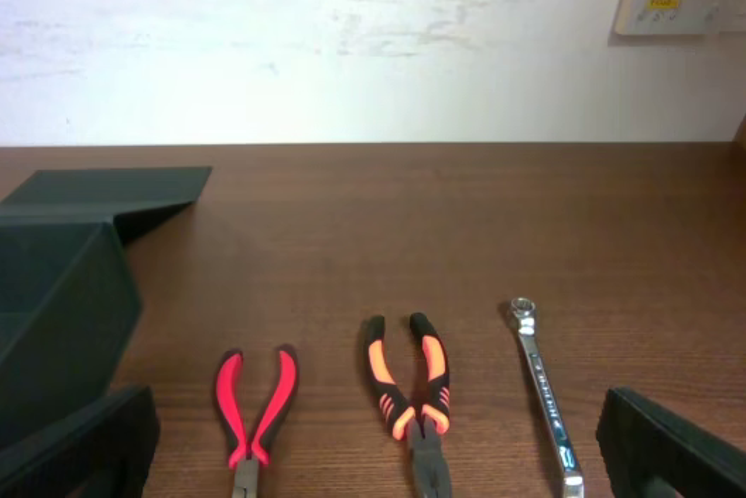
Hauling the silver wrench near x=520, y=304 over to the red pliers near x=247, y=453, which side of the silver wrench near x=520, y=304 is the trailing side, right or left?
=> Right
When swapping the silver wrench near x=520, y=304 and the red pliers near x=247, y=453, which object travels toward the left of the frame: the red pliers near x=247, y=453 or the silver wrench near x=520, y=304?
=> The silver wrench
